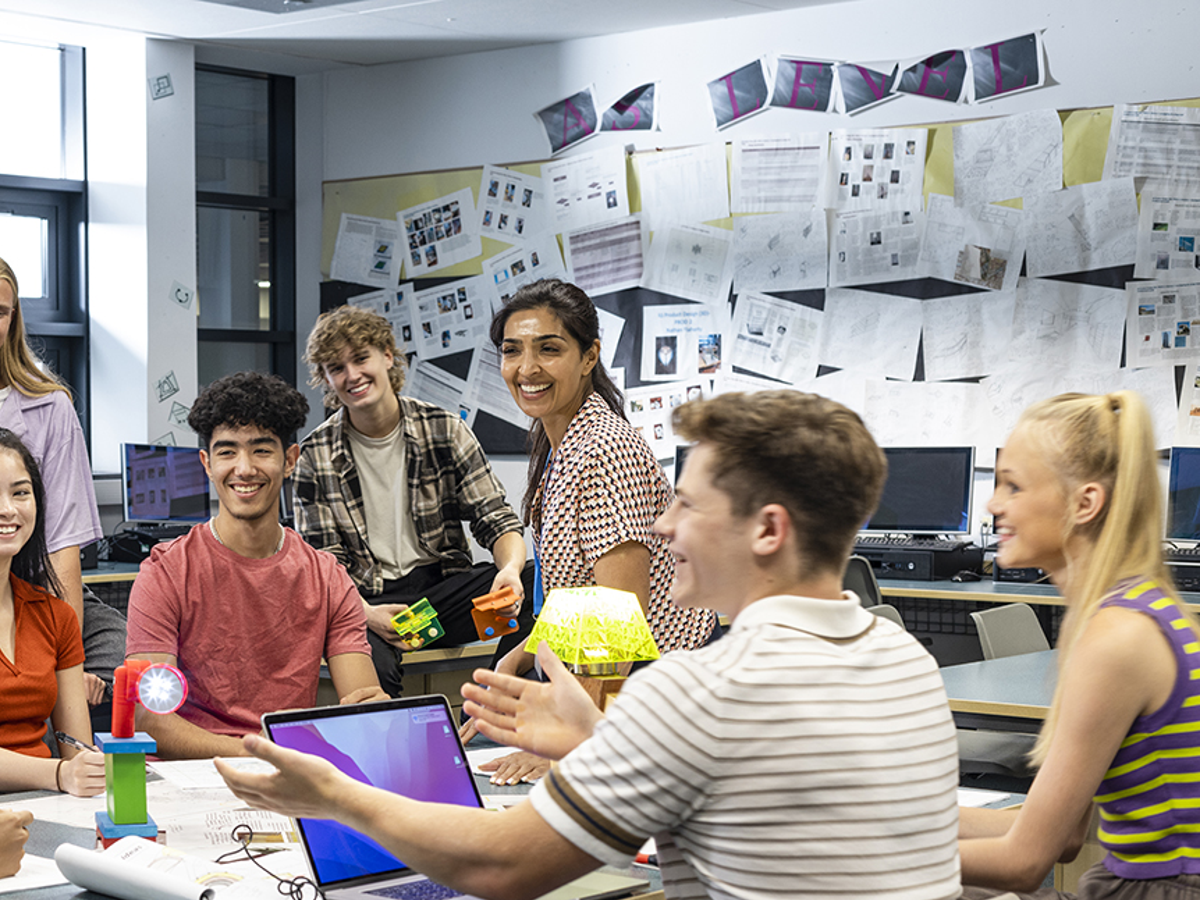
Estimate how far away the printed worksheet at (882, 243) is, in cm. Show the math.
Edge pixels: (830, 247), (919, 247)
True size ≈ 33.3 cm
Size in pixels = 919 - 830 = 89 px
Focal length ≈ 1610 px
Depth = focal length × true size / size in pixels = 1610 × 33.3 / 89 = 602.4 cm
